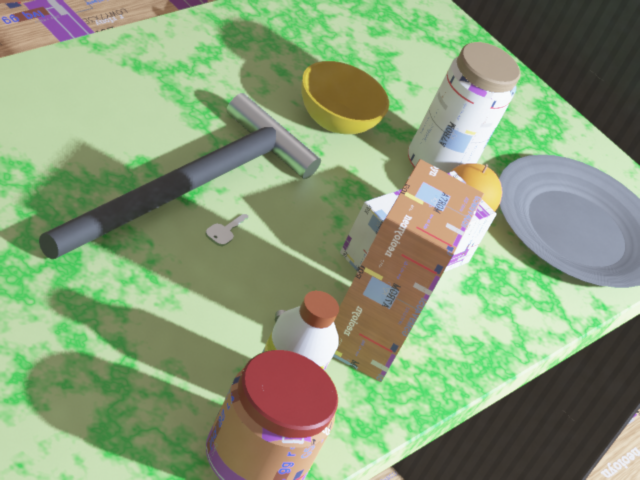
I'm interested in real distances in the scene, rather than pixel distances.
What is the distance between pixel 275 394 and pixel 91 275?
9.69 inches

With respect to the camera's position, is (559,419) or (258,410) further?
(559,419)

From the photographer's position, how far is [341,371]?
1.346m

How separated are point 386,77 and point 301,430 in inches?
25.14

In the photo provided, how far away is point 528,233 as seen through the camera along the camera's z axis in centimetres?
156.0

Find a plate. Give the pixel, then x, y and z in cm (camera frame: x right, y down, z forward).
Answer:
(574, 218), at (27.4, -2.3, 161.9)

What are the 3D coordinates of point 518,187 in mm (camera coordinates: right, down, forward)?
(213, -56, 1611)

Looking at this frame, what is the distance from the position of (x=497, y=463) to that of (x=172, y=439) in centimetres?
99.5

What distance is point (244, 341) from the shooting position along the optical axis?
133.2 centimetres

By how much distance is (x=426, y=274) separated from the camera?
1.264 meters

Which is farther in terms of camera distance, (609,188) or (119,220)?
(609,188)

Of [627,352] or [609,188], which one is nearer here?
[609,188]

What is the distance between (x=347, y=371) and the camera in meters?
1.348

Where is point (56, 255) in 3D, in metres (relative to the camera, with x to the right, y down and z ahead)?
(-0.230, 0.014, 1.312)

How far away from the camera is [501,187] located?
1.590 meters

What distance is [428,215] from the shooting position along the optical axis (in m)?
1.266

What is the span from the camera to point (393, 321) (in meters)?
1.306

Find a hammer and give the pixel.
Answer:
(187,178)

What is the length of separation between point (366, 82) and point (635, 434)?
1.145 metres
